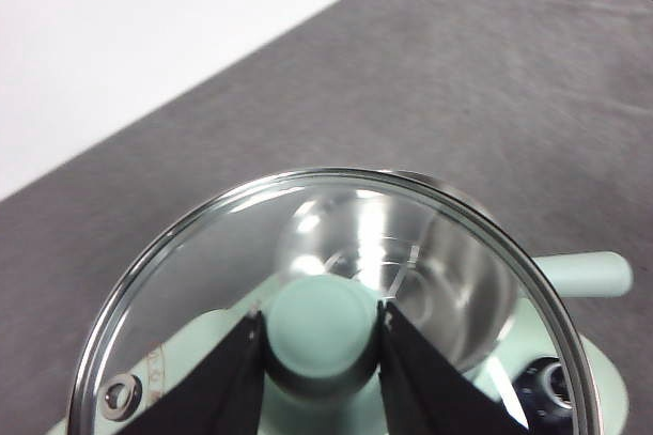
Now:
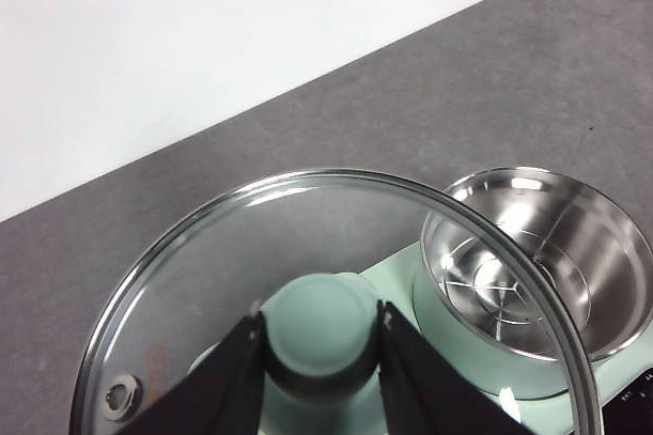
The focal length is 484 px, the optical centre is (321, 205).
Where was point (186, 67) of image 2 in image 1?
[19, 102]
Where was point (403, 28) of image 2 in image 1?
[272, 29]
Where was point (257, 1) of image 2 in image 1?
[89, 19]
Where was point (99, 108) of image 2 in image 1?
out of view
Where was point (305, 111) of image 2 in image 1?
[174, 131]
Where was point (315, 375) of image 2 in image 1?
moved
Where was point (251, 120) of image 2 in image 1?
[114, 148]
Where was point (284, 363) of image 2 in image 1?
moved
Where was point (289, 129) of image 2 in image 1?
[157, 153]
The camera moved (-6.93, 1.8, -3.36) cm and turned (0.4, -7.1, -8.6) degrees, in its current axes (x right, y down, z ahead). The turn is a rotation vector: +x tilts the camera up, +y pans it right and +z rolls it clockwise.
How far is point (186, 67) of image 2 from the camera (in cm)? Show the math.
Same point in image 1: (19, 102)
Lens distortion: small
Without the rotation = (19, 102) rotated by (-0.4, 7.1, 8.6) degrees = (114, 75)
Disparity in x = 114 - 186 = -72 px
Pixels from centre = 114 - 321 = -207 px
Depth = (focal length × move right - pixels from centre × move ahead) / disparity = (484 × (-6.93) - (-207) × (-3.36)) / (-72) = (-3354.12 - 695.52) / (-72) = -4049.64 / (-72) = 56.2 cm
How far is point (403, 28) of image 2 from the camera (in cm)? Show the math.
Same point in image 1: (272, 29)
Lens distortion: small
Without the rotation = (272, 29) rotated by (-0.4, 7.1, 8.6) degrees = (358, 32)
Disparity in x = 358 - 403 = -45 px
Pixels from centre = 358 - 321 = 37 px
Depth = (focal length × move right - pixels from centre × move ahead) / disparity = (484 × (-6.93) - 37 × (-3.36)) / (-45) = (-3354.12 - (-124.32)) / (-45) = -3229.8 / (-45) = 71.8 cm
